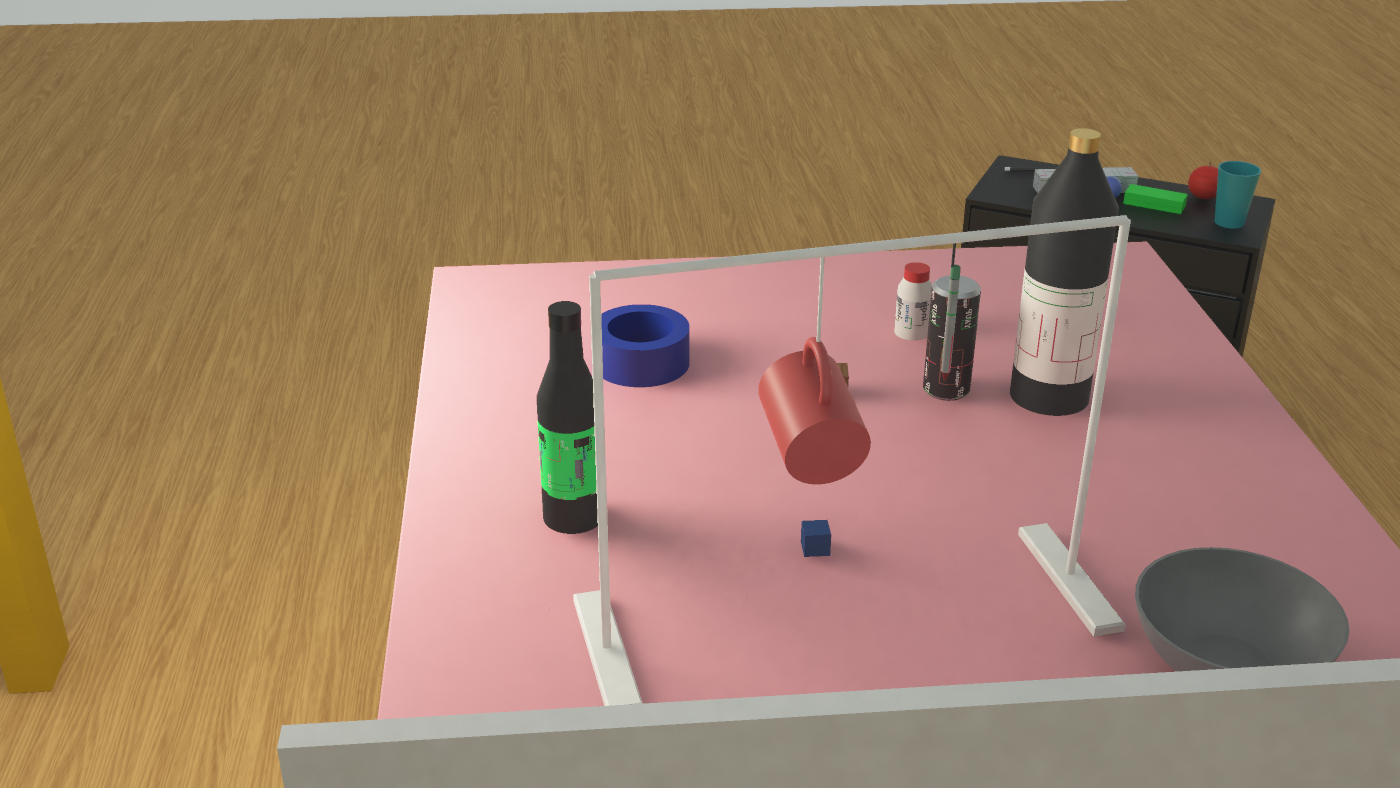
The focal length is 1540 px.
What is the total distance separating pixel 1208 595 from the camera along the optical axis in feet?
4.533

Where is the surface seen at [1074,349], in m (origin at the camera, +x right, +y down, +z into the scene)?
(0.402, -0.048, 1.655)

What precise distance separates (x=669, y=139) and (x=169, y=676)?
2569mm

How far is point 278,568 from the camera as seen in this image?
109.89 inches

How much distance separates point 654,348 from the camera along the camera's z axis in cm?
172.5

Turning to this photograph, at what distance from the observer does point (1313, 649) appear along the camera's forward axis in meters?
1.316

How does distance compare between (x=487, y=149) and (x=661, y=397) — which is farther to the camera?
(x=487, y=149)

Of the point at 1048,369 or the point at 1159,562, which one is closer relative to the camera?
the point at 1159,562

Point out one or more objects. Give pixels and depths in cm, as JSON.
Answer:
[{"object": "bottle", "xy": [567, 427], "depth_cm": 143.8}]

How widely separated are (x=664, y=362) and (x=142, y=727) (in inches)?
48.23

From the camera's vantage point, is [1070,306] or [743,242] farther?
[743,242]

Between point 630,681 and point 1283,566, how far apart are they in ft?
1.914

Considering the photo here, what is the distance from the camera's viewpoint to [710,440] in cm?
164.9

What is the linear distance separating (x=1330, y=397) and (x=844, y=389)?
2.425m

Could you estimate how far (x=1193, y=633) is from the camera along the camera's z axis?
4.478 ft

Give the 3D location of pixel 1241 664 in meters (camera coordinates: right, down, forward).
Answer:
(0.468, 0.234, 1.331)

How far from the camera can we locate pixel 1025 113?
4861mm

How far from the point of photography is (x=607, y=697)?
1.279 metres
